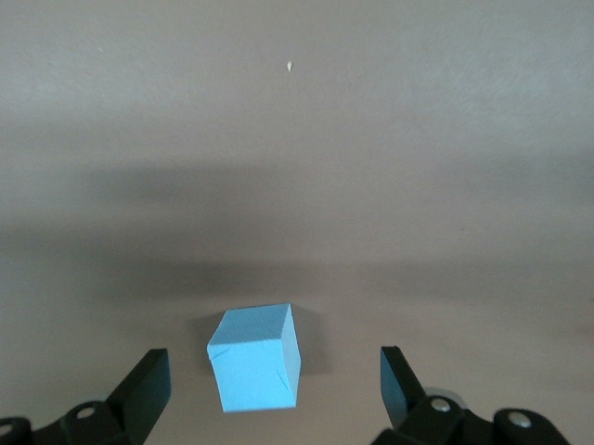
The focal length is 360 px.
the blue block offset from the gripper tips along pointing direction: 10.1 cm
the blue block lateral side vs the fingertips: left
